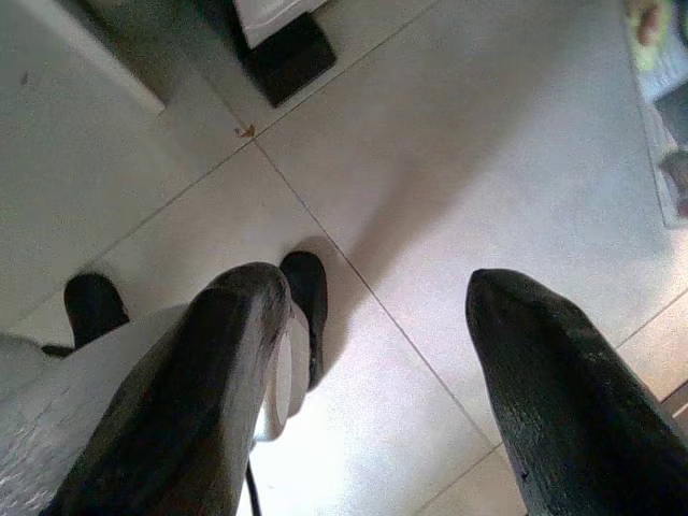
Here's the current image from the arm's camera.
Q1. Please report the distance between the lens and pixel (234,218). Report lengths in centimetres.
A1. 61.4 centimetres

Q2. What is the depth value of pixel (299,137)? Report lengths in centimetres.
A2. 61.4 centimetres

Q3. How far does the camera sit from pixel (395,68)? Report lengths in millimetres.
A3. 622 millimetres

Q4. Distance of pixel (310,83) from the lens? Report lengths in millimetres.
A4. 605 millimetres

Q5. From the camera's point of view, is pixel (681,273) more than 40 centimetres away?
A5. yes

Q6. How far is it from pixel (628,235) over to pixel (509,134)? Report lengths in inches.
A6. 9.7 inches

